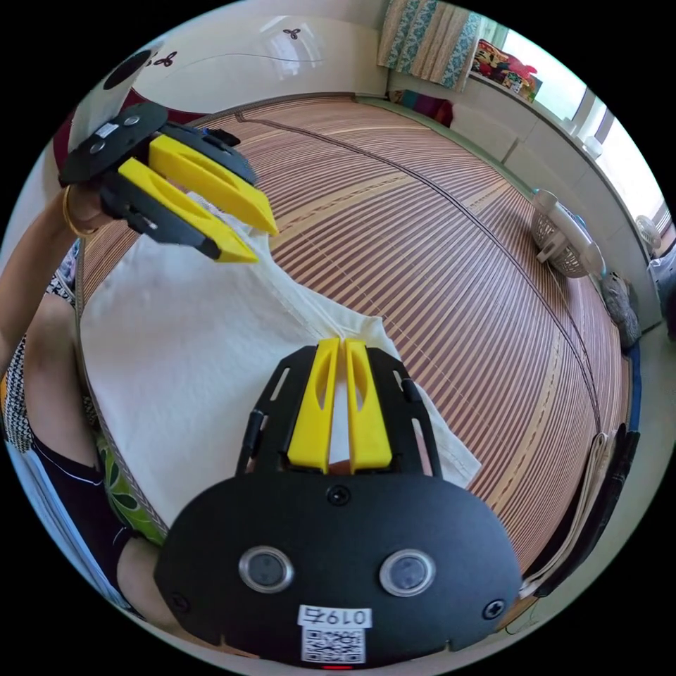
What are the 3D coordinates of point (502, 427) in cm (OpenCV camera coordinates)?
(29.9, 15.3, 26.7)

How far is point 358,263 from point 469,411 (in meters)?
0.307

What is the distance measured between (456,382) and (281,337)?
27.5cm

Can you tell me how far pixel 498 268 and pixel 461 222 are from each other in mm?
153

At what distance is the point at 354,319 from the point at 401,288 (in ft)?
0.353

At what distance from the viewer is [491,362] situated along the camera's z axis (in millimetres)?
299

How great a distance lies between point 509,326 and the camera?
329 mm

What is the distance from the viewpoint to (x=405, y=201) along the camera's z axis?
0.393m

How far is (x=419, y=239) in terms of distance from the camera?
0.356 m

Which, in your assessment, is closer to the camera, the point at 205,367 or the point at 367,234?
the point at 205,367

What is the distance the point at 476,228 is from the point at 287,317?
1.803 feet

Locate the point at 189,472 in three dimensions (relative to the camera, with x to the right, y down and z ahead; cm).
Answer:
(-22.1, 19.0, 20.4)

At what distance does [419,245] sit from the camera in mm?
351

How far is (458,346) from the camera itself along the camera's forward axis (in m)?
0.298

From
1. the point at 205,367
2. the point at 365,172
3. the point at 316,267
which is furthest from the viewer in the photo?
the point at 365,172

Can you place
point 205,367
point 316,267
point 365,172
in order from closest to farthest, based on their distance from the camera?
point 205,367 < point 316,267 < point 365,172

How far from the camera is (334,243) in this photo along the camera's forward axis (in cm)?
32.4

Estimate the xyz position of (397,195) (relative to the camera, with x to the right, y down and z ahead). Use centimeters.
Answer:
(14.7, -36.7, 39.8)

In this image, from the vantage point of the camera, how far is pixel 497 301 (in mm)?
343

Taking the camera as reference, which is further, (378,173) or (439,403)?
(378,173)

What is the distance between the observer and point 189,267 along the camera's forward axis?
0.274 m

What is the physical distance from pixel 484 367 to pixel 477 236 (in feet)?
1.174

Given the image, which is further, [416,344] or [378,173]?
[378,173]
